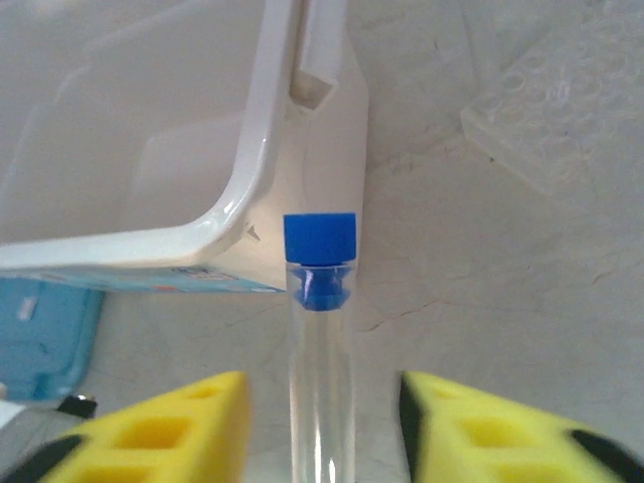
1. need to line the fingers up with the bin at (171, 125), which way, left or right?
left
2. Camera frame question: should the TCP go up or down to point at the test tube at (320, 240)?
up
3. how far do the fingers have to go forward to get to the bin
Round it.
~15 inches
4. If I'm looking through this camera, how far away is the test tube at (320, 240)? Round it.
~3 inches
